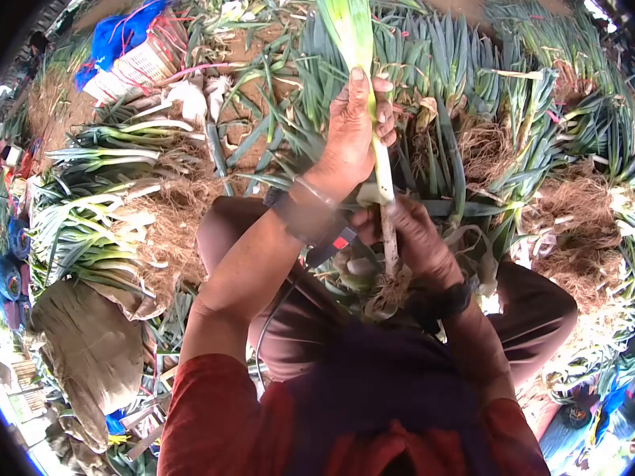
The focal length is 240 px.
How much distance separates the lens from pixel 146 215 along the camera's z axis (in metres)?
0.598

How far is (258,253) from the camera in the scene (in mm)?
258

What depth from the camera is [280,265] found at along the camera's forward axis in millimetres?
270

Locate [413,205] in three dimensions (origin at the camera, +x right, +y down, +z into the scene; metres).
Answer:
(0.130, -0.045, 0.312)

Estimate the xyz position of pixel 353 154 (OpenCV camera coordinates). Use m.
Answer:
(0.037, -0.086, 0.240)

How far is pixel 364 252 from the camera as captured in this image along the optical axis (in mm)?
571

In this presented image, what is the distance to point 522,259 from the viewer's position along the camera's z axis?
2.408 ft

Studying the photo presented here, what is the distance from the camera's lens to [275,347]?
0.340 meters

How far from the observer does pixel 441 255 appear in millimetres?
290

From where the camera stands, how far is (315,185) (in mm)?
246

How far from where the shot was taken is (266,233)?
0.258 m

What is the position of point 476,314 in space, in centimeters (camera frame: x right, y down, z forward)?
(22.6, 10.9, 28.2)
